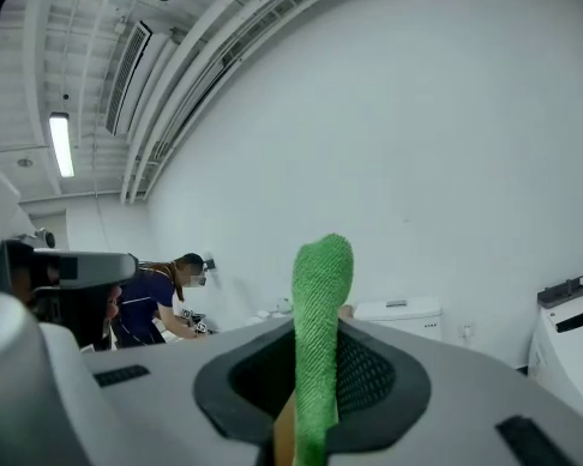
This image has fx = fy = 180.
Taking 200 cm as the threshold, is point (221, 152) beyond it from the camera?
no
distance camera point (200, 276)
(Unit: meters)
1.415 m
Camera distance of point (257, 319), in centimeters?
99.9 cm
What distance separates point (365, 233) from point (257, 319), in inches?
30.5 in
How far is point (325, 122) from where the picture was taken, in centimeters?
88.7 cm
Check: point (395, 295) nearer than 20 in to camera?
no
